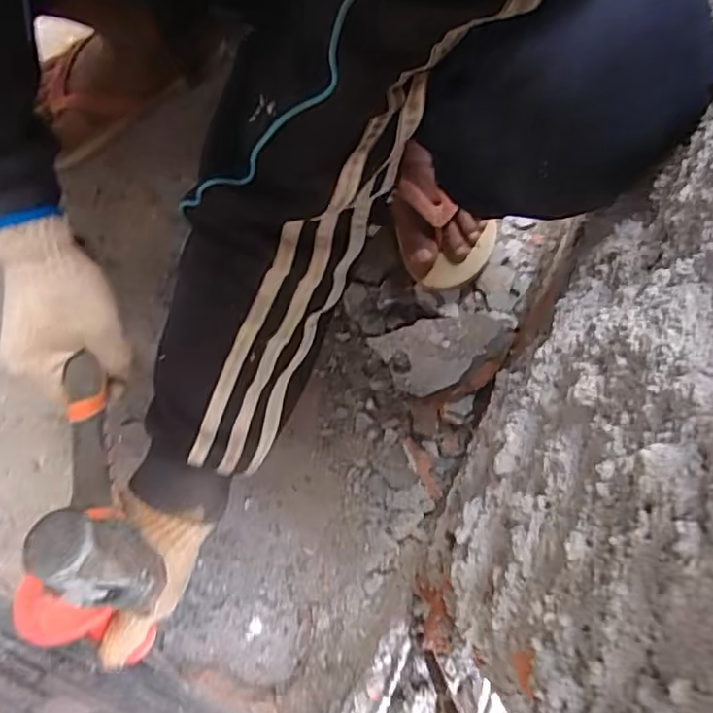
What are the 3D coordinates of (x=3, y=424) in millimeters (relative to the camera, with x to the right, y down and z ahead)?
(-332, 64, 582)

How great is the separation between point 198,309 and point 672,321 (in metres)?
0.29

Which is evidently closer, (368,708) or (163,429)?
(163,429)

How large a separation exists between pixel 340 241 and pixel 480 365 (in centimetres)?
22.4

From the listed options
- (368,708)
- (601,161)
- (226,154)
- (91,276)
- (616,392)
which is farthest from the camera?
(368,708)

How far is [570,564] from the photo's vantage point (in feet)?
0.60

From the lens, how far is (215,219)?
0.38m

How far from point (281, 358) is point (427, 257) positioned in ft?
0.67

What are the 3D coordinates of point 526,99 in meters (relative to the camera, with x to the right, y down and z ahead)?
(0.063, -0.095, 0.229)

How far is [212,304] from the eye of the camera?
0.39 m

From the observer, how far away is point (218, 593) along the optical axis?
555 mm

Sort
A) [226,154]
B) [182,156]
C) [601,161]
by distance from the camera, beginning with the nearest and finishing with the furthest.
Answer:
[601,161] → [226,154] → [182,156]

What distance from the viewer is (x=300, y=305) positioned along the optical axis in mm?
389

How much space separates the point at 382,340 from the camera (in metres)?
0.56

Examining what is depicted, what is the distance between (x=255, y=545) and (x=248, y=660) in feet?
0.32

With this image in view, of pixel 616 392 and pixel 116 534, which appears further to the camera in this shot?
pixel 116 534

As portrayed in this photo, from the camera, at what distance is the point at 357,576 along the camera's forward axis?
1.790 feet

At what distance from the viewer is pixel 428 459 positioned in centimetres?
55.6

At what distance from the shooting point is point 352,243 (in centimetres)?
37.6

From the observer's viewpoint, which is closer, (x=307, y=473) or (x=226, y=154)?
(x=226, y=154)

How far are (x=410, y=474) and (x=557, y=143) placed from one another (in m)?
0.37

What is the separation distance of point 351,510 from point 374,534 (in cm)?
3.0

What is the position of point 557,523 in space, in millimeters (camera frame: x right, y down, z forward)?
(69, 57, 213)
